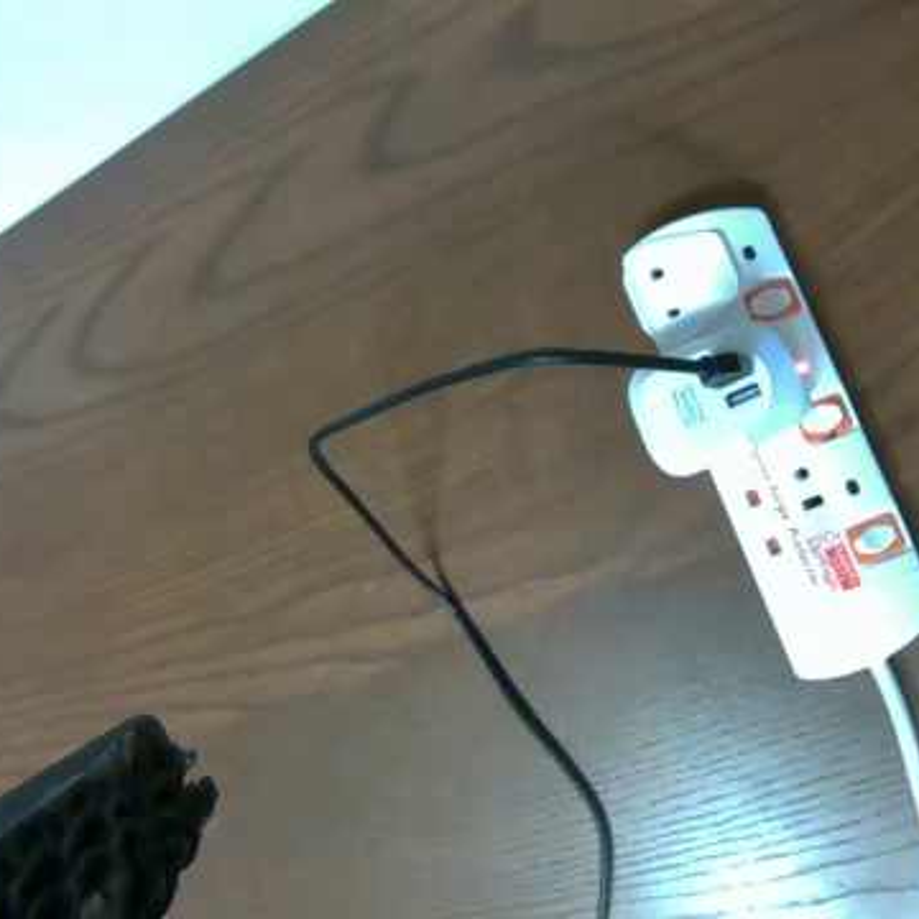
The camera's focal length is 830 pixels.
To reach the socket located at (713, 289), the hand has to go right.
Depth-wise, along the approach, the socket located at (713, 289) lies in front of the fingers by 28.2 cm.
